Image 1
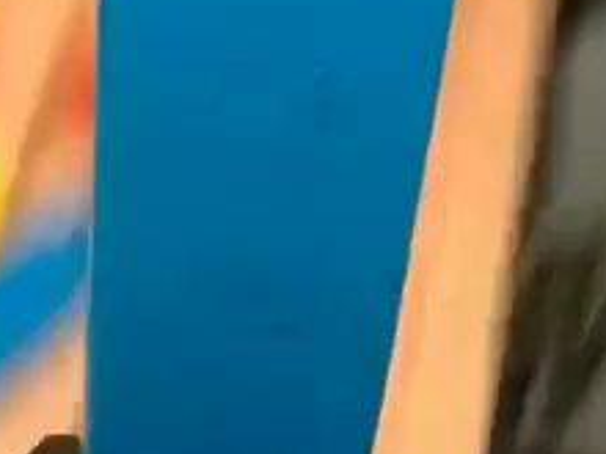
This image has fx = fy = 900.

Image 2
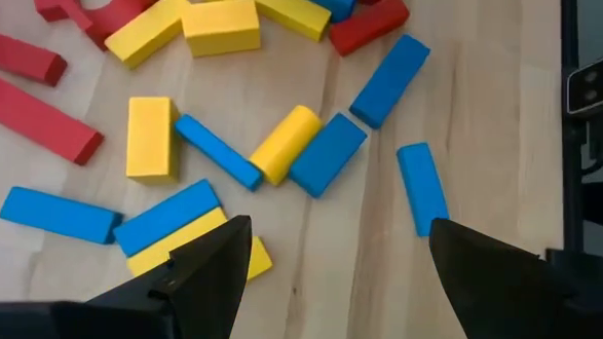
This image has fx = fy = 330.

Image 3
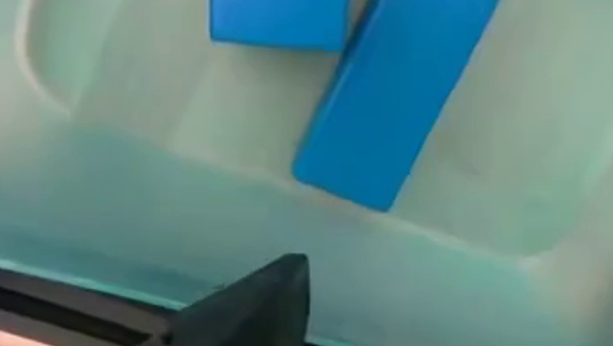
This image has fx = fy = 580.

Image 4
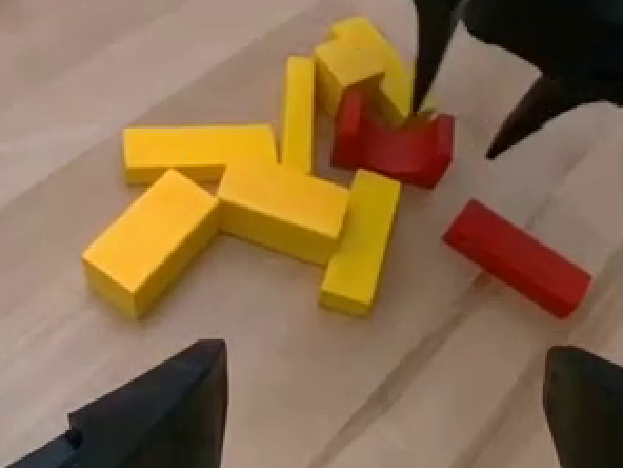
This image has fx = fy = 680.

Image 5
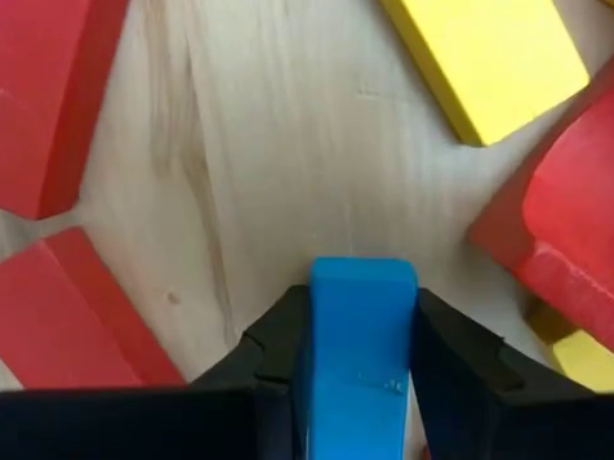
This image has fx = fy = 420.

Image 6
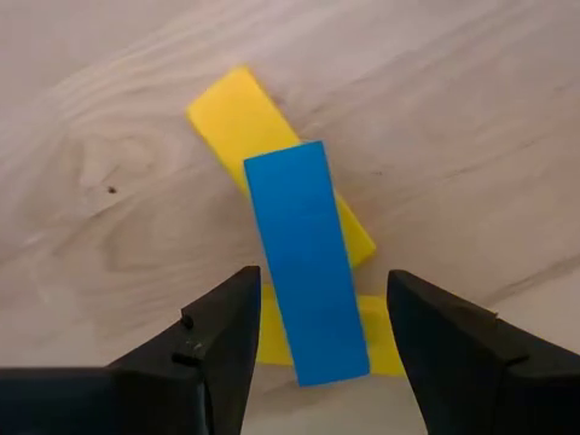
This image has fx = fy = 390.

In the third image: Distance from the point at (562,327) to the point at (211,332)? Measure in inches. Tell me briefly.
It's about 5.4 inches.
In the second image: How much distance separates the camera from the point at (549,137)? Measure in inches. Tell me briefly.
About 12.2 inches.
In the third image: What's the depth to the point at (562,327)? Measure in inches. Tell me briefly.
6.8 inches.
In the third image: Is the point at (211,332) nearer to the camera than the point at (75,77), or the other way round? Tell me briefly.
I'd say the point at (211,332).
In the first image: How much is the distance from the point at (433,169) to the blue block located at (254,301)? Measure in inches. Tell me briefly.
About 14.8 inches, straight-line.
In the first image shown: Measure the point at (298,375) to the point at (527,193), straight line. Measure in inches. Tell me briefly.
The distance is about 16.5 inches.
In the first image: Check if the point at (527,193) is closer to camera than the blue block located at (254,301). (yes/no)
no
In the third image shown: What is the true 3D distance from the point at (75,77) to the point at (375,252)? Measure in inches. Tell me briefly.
~3.8 inches
